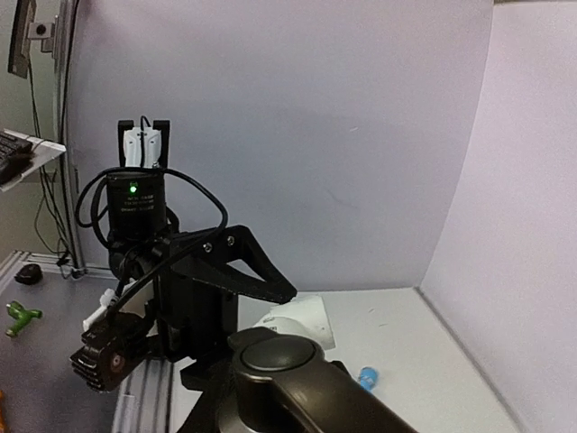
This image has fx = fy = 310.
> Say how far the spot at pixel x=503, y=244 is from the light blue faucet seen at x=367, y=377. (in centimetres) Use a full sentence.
Going straight from the spot at pixel x=503, y=244 to the light blue faucet seen at x=367, y=377 covers 47 cm.
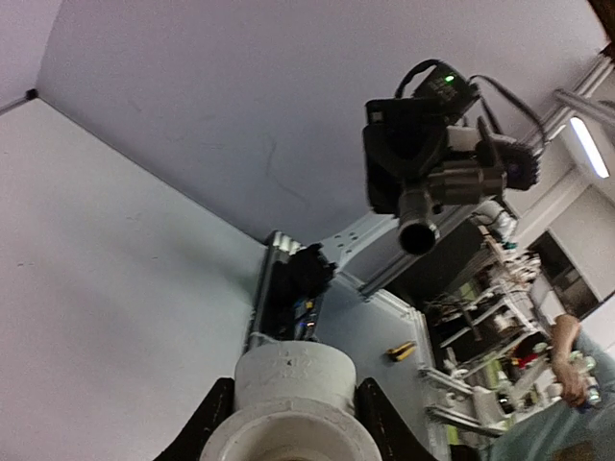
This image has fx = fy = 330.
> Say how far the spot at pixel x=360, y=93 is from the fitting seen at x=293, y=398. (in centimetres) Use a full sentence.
Going straight from the spot at pixel x=360, y=93 to the fitting seen at x=293, y=398 covers 62 cm.
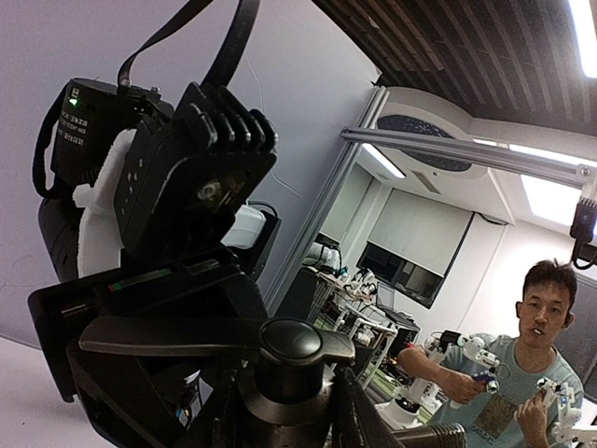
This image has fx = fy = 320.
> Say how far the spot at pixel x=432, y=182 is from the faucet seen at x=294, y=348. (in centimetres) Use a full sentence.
Going straight from the spot at pixel x=432, y=182 to the faucet seen at x=294, y=348 covers 508 cm.
